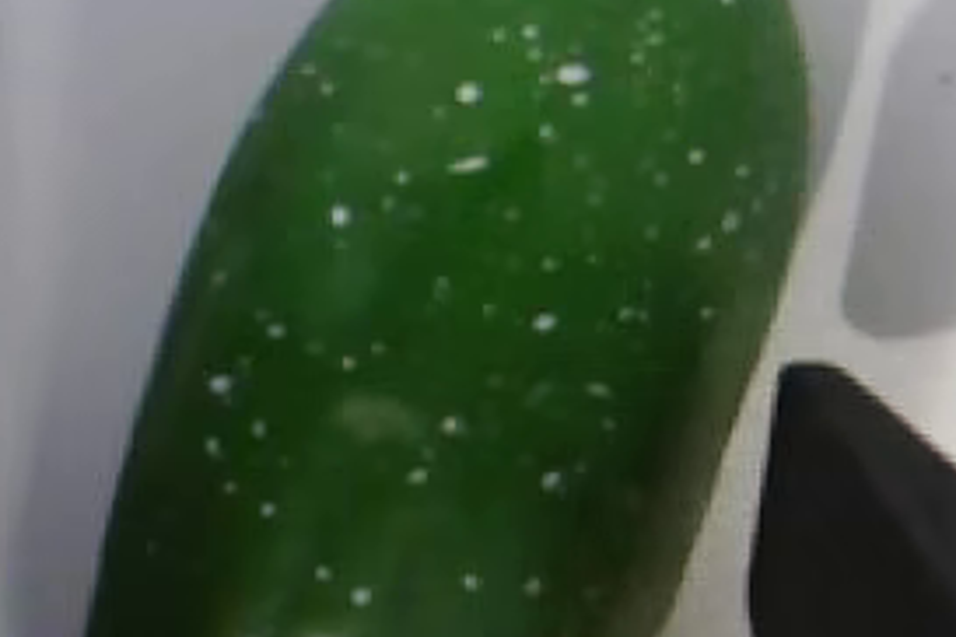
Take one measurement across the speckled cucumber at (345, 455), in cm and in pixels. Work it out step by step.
Actual size ≈ 4.2 cm
Edges: (149, 386), (681, 573)
Apparent size = √((681 − 149)² + (573 − 386)²) = 564 px
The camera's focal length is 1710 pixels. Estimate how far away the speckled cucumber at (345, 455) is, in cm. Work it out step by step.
Distance = focal length × actual size / apparent size = 1710 × 4.2 / 564 = 12.7 cm
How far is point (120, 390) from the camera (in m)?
0.178
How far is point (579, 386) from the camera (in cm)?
11.5
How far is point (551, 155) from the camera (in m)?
0.112
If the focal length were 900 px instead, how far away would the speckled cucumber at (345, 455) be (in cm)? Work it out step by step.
Distance = focal length × actual size / apparent size = 900 × 4.2 / 564 = 6.7 cm
